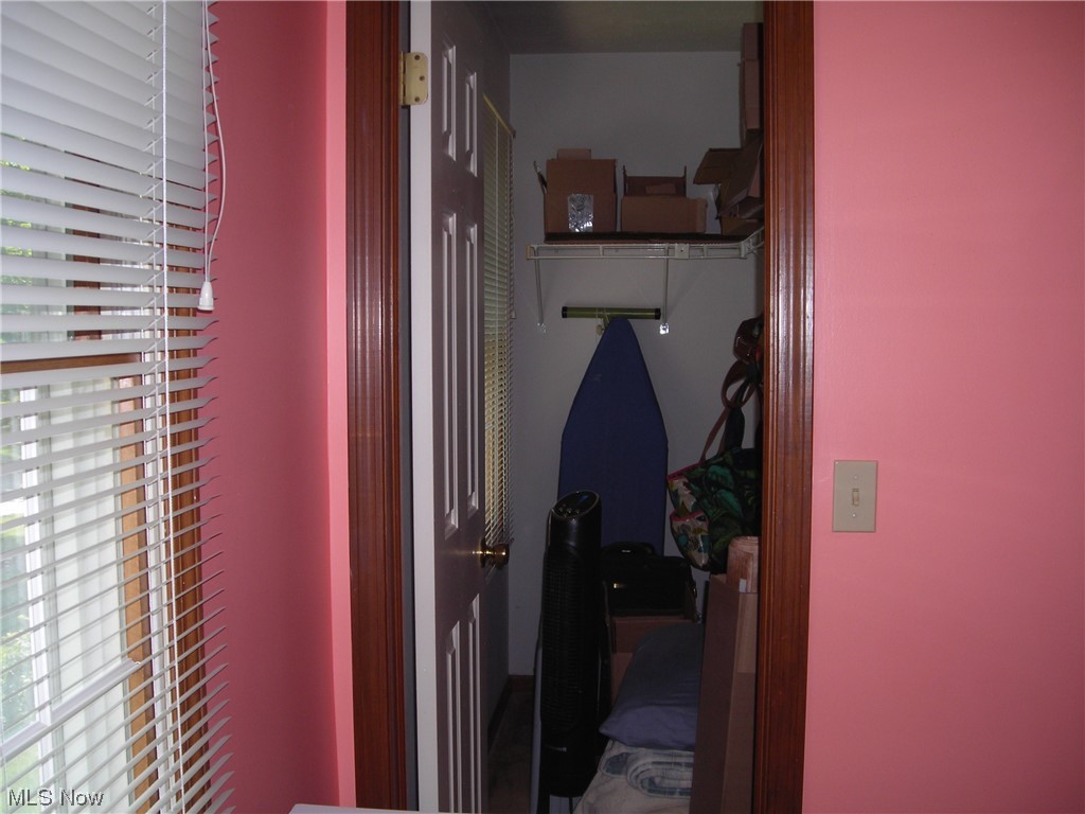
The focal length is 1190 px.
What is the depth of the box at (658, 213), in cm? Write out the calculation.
Edges: (620, 215), (706, 215)
Actual size ≈ 30.8 cm
Size in pixels = 706 − 620 = 86 px
Depth = focal length × actual size / size in pixels = 1190 × 30.8 / 86 = 426.2 cm
